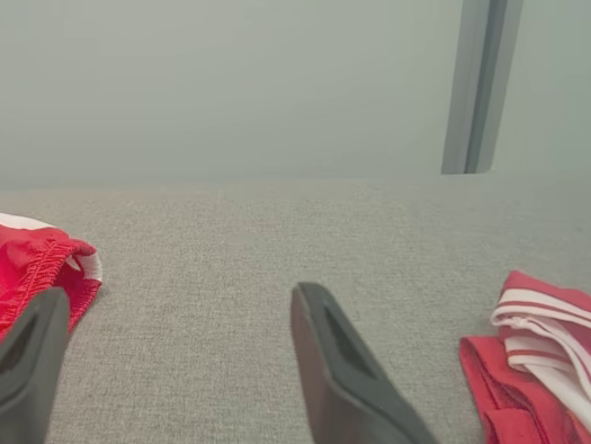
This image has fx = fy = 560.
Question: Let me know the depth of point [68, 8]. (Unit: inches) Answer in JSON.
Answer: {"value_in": 25.7}

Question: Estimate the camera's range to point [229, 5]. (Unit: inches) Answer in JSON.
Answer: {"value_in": 26.5}

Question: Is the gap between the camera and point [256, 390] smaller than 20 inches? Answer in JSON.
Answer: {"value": true}

